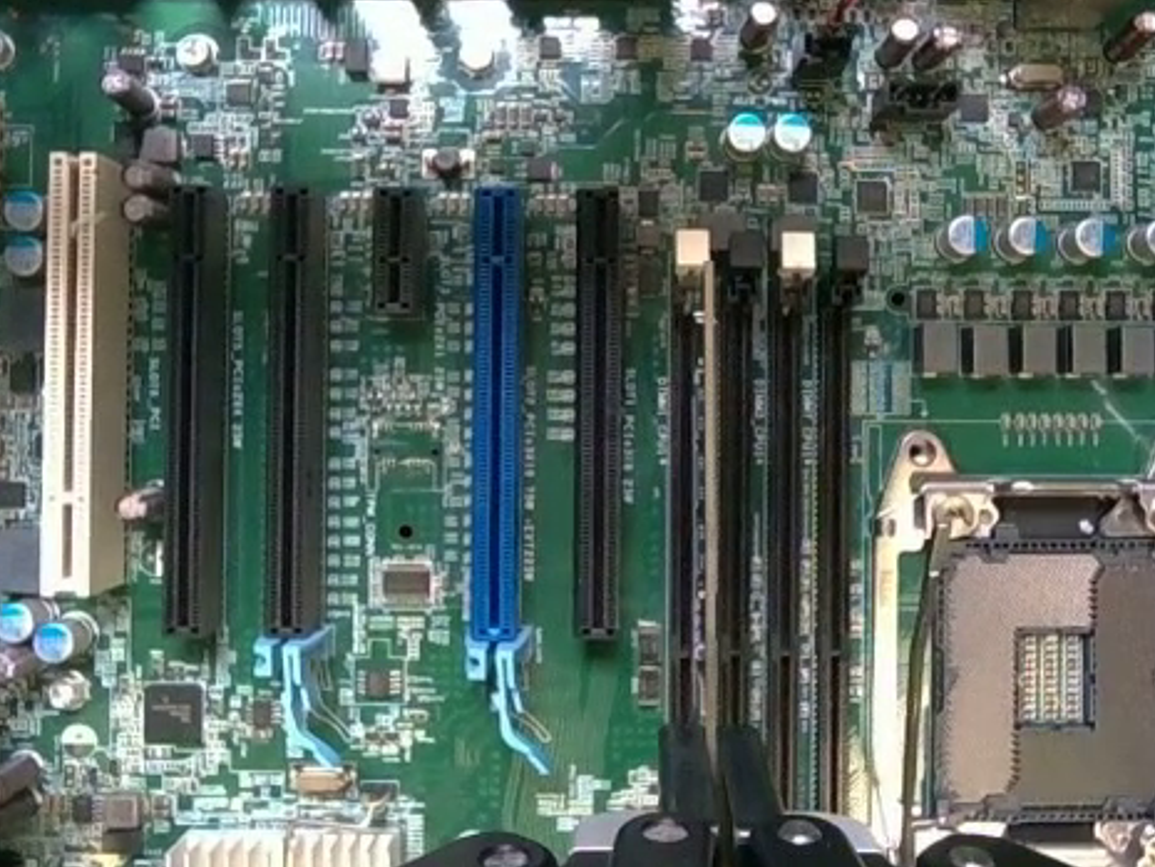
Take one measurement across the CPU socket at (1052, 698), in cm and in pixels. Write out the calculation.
Physical size ≈ 5.8 cm
Opposite edges: (1049, 817), (1056, 542)
Apparent size = √((1056 - 1049)² + (817 - 542)²) = 275 px
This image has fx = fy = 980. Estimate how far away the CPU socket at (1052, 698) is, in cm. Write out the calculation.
Distance from the camera = focal length × physical size / apparent size = 980 × 5.8 / 275 = 20.7 cm
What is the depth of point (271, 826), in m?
0.20
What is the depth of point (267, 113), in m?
0.20
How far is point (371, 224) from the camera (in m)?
0.20
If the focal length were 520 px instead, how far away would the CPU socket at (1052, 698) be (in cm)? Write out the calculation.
Distance from the camera = focal length × physical size / apparent size = 520 × 5.8 / 275 = 11.0 cm
